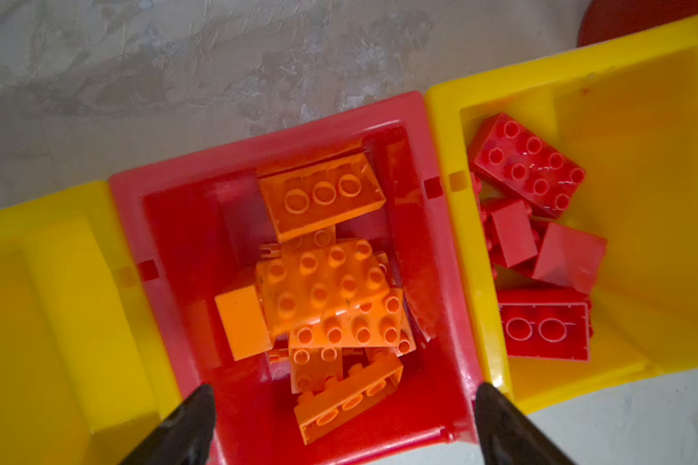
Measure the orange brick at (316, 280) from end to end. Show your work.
Physical size ≈ 6.2 cm
Endpoints: (263, 300), (376, 260)
Apparent size = √((376 - 263)² + (300 - 260)²) = 120 px
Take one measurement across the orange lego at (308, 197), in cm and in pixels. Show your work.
Physical size ≈ 6.2 cm
Endpoints: (268, 211), (374, 175)
Apparent size = √((374 - 268)² + (211 - 175)²) = 112 px
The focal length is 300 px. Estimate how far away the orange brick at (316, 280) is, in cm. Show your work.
Distance = focal length · physical size / apparent size = 300 · 6.2 / 120 = 15.5 cm
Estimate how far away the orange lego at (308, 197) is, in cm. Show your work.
Distance = focal length · physical size / apparent size = 300 · 6.2 / 112 = 16.6 cm
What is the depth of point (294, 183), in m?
0.17
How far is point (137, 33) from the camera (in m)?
0.18
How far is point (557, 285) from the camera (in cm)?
17.7
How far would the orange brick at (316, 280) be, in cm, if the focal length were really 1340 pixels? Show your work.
Distance = focal length · physical size / apparent size = 1340 · 6.2 / 120 = 69.2 cm
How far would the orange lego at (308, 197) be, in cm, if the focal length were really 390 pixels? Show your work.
Distance = focal length · physical size / apparent size = 390 · 6.2 / 112 = 21.6 cm
